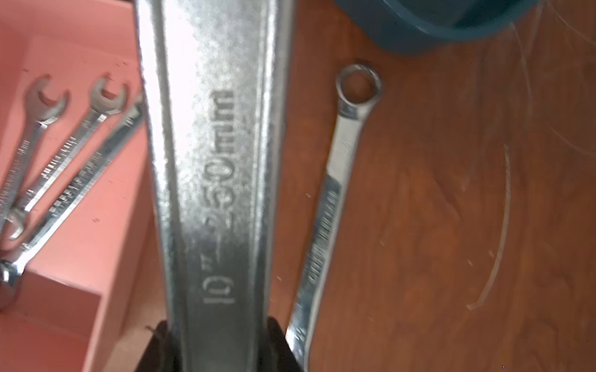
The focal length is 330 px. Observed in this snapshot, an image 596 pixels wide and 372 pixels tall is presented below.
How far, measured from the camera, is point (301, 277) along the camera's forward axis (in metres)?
0.264

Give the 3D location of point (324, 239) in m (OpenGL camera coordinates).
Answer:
(0.017, -0.037, -0.265)

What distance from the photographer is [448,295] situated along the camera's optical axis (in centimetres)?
29.0

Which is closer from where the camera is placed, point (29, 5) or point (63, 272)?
point (29, 5)

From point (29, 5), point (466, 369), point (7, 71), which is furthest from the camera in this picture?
point (466, 369)

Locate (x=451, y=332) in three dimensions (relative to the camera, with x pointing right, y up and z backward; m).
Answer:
(0.110, -0.102, -0.292)

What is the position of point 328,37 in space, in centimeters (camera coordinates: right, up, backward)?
(2.2, 11.2, -26.7)

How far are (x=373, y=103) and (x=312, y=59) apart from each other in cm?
5.8

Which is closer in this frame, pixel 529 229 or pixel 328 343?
pixel 328 343

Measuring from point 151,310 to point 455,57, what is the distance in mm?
306

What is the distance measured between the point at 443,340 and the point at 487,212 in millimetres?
97

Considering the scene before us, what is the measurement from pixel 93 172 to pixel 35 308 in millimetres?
114

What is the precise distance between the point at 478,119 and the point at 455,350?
0.545 feet

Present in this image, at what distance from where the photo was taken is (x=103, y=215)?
238 mm

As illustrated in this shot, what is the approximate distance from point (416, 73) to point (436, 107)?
0.099 feet

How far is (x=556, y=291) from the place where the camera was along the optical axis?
0.308m

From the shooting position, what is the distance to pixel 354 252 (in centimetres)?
27.6

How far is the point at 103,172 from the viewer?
23.7 cm

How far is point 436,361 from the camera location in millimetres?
290

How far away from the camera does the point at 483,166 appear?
0.962 feet

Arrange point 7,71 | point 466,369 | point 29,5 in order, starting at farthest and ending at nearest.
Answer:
point 466,369 → point 7,71 → point 29,5

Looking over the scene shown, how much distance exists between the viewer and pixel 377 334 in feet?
0.919

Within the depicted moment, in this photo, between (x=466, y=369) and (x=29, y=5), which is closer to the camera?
(x=29, y=5)
